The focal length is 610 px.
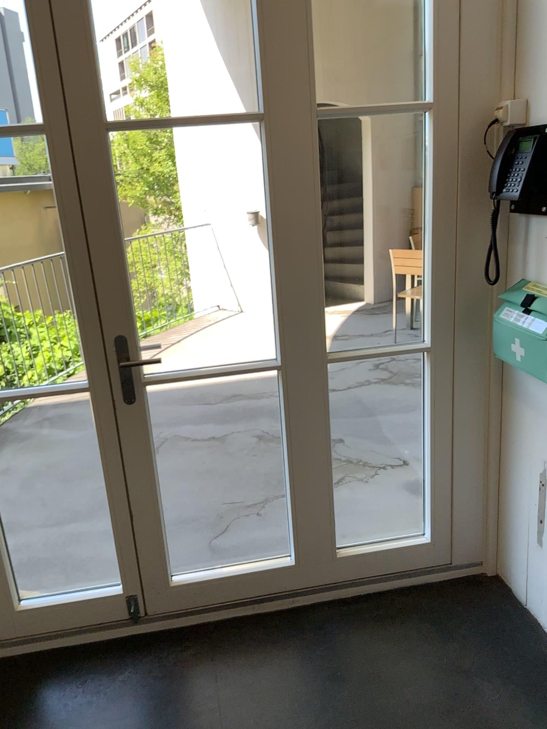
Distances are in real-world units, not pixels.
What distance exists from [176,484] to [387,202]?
5.90ft

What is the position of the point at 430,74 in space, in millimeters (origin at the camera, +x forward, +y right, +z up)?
(1893, 490, 878)

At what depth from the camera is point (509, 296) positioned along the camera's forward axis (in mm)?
2053

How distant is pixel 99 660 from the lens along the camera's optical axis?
209cm

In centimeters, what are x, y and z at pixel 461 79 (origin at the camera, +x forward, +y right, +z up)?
(187, 58, 85)

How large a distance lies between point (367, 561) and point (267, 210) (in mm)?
1363

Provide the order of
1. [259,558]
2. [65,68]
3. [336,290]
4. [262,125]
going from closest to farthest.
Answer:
[65,68]
[262,125]
[259,558]
[336,290]

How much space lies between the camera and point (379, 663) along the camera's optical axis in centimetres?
198

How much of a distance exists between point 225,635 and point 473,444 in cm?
112

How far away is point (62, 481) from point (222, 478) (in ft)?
2.63

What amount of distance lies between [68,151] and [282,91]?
2.13ft

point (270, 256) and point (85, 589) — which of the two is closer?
point (270, 256)

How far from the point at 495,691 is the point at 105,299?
169cm

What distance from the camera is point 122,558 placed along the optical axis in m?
2.18

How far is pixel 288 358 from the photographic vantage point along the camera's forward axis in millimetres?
2043

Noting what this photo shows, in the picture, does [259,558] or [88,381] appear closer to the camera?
[88,381]

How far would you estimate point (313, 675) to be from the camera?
1949 mm

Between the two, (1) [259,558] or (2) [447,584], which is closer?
(2) [447,584]

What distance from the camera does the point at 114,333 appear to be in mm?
1935

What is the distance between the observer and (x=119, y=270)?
191cm

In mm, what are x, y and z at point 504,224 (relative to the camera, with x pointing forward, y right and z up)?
(1999, 761, 432)

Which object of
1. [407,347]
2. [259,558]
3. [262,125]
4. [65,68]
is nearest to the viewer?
[65,68]

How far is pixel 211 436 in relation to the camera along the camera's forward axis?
3.74 metres
